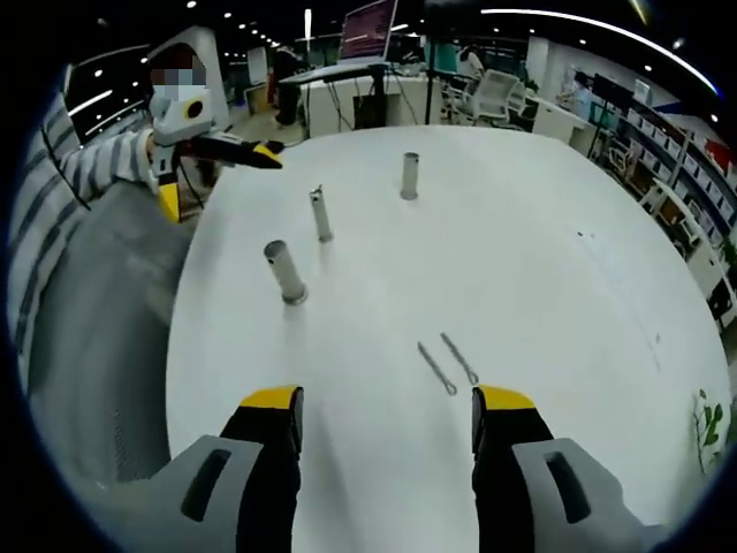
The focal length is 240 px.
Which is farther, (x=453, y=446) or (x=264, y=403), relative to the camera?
(x=453, y=446)

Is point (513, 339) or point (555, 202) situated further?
point (555, 202)

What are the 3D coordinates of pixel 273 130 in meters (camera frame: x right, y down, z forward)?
(-1.567, -2.233, 2.843)

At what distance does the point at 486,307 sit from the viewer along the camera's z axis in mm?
218

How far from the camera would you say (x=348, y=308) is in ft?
0.721

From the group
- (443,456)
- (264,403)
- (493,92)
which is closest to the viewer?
(264,403)

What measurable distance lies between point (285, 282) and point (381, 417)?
0.442 ft

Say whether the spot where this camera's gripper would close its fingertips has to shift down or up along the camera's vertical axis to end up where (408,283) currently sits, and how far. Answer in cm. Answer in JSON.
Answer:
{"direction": "up", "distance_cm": 6.0}

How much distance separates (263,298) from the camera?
8.87 inches

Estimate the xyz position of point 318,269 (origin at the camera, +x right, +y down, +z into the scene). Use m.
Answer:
(-0.064, -0.014, 0.249)

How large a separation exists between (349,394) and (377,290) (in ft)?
0.326

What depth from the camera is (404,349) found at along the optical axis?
0.195m

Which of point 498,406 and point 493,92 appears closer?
point 498,406

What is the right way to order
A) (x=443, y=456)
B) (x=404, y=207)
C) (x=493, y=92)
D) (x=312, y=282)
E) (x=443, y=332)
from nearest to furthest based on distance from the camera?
(x=443, y=456) < (x=443, y=332) < (x=312, y=282) < (x=404, y=207) < (x=493, y=92)

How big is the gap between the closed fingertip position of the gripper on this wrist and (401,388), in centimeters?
5.4

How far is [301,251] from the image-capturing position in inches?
10.40

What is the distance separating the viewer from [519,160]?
446 mm

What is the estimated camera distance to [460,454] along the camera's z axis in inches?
5.51

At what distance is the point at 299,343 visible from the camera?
19.8cm

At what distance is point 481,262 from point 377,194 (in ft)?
0.574

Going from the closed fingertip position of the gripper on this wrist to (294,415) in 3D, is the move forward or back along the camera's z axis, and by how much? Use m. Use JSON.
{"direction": "back", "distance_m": 0.042}

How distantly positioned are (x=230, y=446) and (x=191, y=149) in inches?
13.14

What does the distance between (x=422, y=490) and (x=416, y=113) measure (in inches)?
88.25

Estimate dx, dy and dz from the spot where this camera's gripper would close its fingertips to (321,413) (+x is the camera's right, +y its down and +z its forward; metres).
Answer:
(-0.048, 0.037, 0.037)

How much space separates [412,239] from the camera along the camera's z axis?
0.274 meters

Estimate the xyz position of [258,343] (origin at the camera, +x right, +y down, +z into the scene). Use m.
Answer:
(-0.109, 0.055, 0.196)

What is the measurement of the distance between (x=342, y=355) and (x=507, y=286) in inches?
7.01
